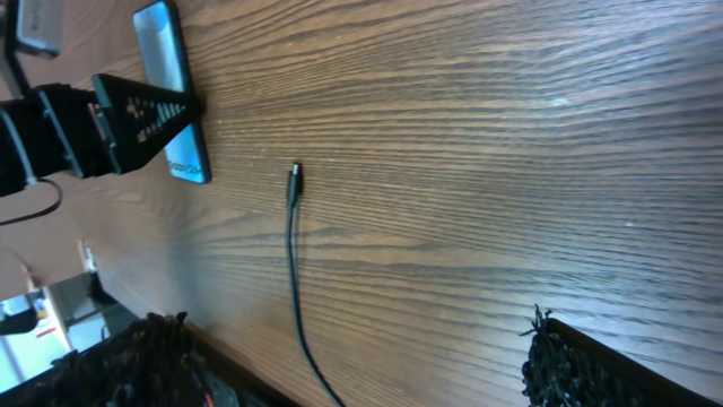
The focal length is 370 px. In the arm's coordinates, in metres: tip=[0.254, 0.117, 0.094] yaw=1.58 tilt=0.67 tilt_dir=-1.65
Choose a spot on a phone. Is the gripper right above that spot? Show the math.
Phone: pixel (156, 24)
Where the gripper would land: (500, 210)
Error right in the picture ≈ -0.309 m
Error up in the picture ≈ 0.094 m
Picture right, in the arm's axes = (cos(yaw), sin(yaw)) = (cos(1.58), sin(1.58)) = (-0.009, 1.000)
Picture up, in the arm's axes = (-sin(yaw), cos(yaw)) = (-1.000, -0.009)
Move = error right × picture right + error up × picture up = -0.309 × (-0.009, 1.000) + 0.094 × (-1.000, -0.009) = (-0.091, -0.310) m
Target = tip + move = (0.254, 0.117) + (-0.091, -0.310) = (0.163, -0.193) m
Distance to move = √((-0.091)² + (-0.310)²) = 0.323 m
Lined up (within 0.02 m)? 0.323 ≥ 0.02, so no
